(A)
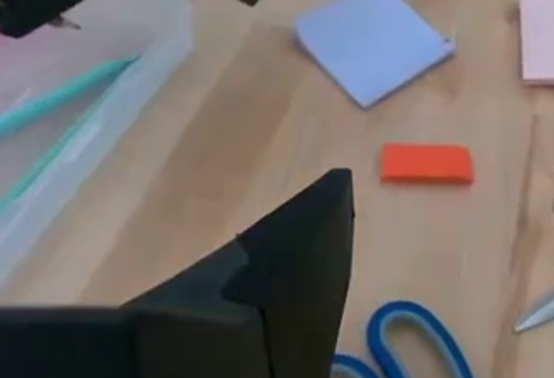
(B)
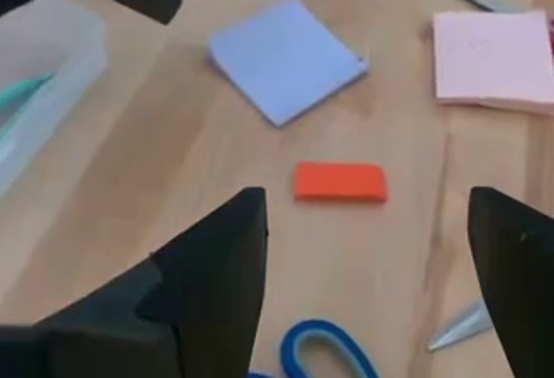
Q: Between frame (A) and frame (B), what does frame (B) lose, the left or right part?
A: left
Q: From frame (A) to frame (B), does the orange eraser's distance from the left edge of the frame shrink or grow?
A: shrink
